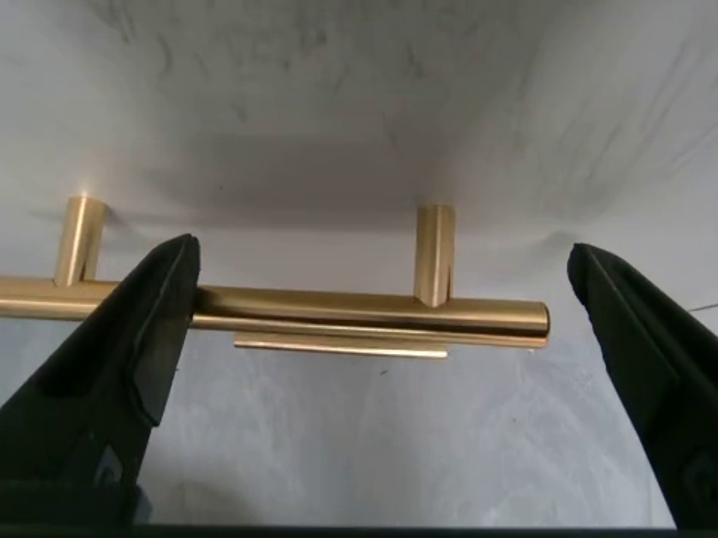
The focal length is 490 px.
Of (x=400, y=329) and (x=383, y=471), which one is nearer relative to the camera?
(x=400, y=329)

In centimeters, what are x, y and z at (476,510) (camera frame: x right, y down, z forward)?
(11.6, 24.0, 48.2)

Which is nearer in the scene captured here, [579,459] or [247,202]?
[247,202]

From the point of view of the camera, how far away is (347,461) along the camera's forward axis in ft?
1.665

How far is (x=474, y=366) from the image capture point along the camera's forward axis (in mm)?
508

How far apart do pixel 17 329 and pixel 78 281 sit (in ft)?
1.798

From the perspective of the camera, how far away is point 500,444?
49.0cm

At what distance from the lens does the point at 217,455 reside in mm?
527

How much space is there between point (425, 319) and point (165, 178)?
7.6 centimetres

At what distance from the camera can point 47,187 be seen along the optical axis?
0.444ft

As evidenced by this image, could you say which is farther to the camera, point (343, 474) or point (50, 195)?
point (343, 474)

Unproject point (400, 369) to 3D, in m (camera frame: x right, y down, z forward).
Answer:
(0.043, 0.107, 0.516)

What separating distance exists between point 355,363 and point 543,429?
0.658 feet

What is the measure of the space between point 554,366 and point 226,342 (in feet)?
1.143

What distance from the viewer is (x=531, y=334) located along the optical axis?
0.124 m

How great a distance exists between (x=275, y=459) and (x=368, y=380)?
131 millimetres

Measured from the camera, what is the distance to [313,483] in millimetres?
509

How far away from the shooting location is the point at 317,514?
1.651 feet

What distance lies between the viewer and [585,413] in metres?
0.487

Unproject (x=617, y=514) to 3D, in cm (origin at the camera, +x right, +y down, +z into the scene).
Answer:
(24.4, 23.4, 46.1)

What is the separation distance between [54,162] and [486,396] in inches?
18.14
